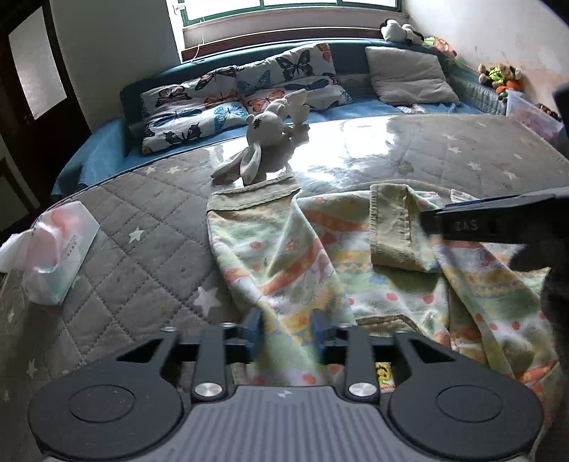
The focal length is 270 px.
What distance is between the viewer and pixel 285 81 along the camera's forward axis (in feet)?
4.193

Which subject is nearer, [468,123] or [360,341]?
[360,341]

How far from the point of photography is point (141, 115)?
4.160 ft

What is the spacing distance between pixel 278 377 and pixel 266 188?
0.658 feet

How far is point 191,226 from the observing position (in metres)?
0.268

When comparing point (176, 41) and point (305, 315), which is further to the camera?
point (176, 41)

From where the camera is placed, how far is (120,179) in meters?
0.373

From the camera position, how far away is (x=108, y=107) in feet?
4.147

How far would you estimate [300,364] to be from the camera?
152 millimetres

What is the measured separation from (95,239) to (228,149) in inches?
9.17

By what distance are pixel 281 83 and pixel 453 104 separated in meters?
1.069

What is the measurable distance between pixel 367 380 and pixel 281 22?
7.824 feet

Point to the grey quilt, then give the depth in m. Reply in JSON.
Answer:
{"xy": [134, 256], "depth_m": 0.249}

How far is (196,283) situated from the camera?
0.218 meters

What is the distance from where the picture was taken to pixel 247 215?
0.855ft

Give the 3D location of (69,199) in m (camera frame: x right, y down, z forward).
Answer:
(-0.416, -0.097, 0.374)

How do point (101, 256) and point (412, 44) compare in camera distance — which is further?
point (412, 44)

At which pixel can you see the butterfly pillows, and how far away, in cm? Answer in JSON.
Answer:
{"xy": [227, 103], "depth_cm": 125.1}

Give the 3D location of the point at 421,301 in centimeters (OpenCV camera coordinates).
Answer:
(10.5, 4.0, 18.2)
